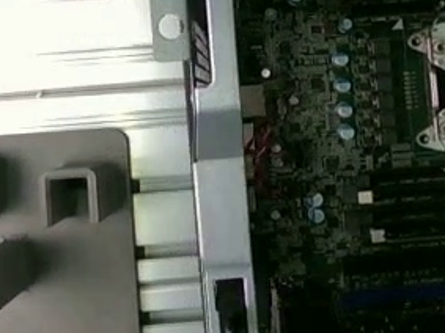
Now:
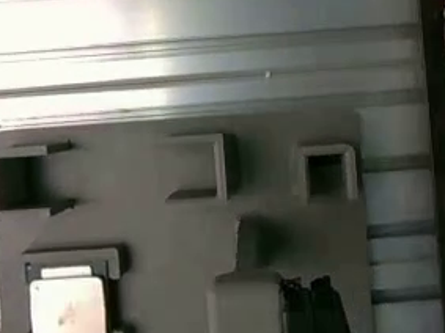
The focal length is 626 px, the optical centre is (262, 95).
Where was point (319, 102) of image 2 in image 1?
[91, 123]
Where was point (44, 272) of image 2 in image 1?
out of view
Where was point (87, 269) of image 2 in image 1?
out of view
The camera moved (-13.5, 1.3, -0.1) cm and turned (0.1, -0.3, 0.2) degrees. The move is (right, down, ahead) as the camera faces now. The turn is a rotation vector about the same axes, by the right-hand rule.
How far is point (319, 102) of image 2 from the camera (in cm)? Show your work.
In image 1: (91, 123)
Lens distortion: small
With the camera's turn undone = (91, 123) rotated by (-0.1, 0.3, -0.2) degrees = (95, 125)
Shift in x = 95 − 319 = -224 px
Pixels from centre = 95 − 262 = -167 px
Depth = (focal length × move right − pixels from centre × move ahead) / shift = (626 × (-13.5) − (-167) × (-0.1)) / (-224) = (-8451 − 16.7) / (-224) = -8467.7 / (-224) = 37.8 cm
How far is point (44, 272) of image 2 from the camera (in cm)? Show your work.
In image 1: out of view, so can't triangulate
Estimated depth ≈ 35.2 cm
